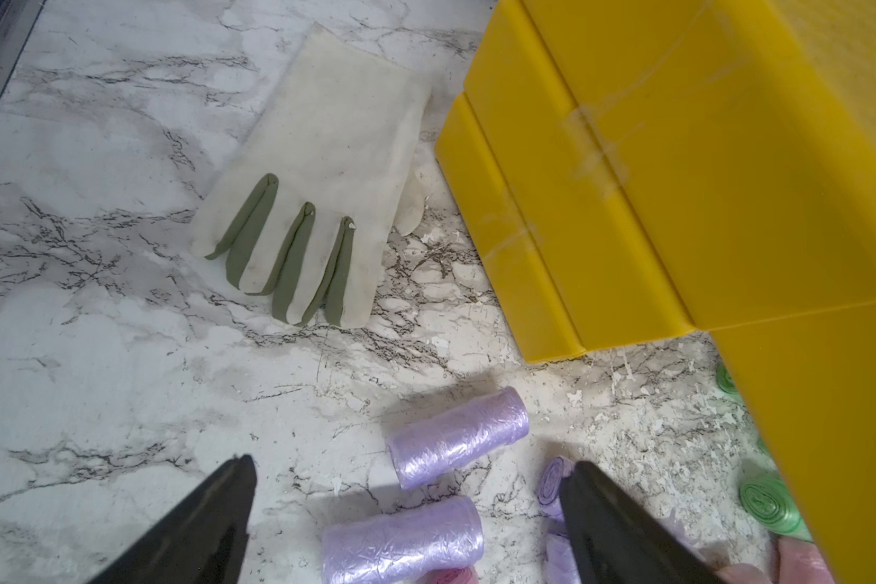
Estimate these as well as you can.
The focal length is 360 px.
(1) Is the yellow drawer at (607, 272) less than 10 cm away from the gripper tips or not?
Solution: no
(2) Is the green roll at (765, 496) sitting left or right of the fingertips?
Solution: right
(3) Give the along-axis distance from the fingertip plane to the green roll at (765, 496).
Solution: 120 mm
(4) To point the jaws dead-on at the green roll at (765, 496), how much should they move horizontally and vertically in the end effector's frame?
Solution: 296 mm right / 197 mm down
